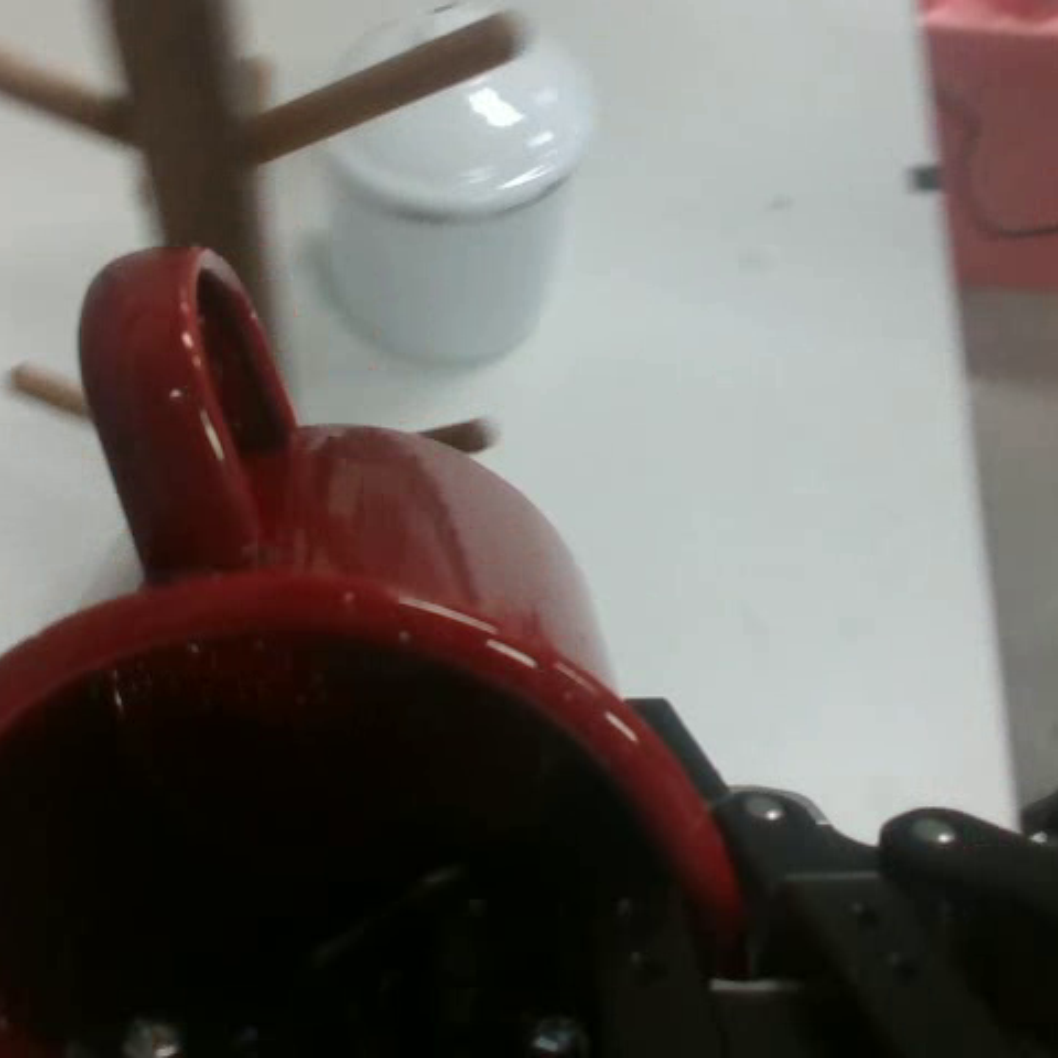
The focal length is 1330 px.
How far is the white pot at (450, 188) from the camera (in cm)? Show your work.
Real size ≈ 9.3 cm
Opposite edges: (331, 200), (565, 200)
Size in pixels = 565 - 331 = 234 px
Depth = focal length · real size / size in pixels = 1330 · 9.3 / 234 = 52.9 cm
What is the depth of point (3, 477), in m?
0.562
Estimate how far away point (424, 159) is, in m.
0.498
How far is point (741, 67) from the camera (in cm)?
70.4
